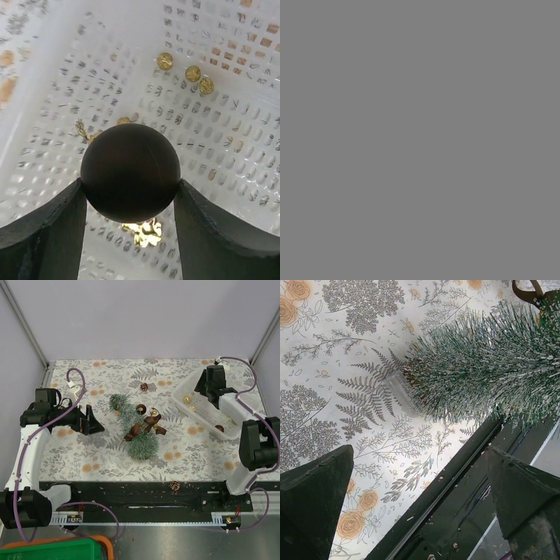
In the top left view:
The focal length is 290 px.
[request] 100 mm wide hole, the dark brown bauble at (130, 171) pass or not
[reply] Yes.
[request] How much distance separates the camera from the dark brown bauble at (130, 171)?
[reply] 4.8 in.
